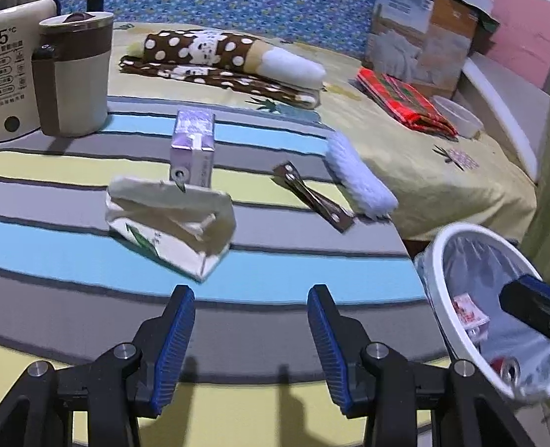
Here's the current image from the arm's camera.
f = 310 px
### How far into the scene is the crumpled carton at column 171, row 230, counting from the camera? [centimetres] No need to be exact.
About 20 cm.

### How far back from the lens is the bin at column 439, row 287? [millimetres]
About 243 mm.

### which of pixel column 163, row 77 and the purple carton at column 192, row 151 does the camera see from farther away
Pixel column 163, row 77.

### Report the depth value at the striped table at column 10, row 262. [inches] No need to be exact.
About 6 in.

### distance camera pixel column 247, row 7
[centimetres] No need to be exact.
About 110 cm.

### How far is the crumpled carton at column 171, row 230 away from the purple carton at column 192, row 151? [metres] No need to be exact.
About 0.07 m.

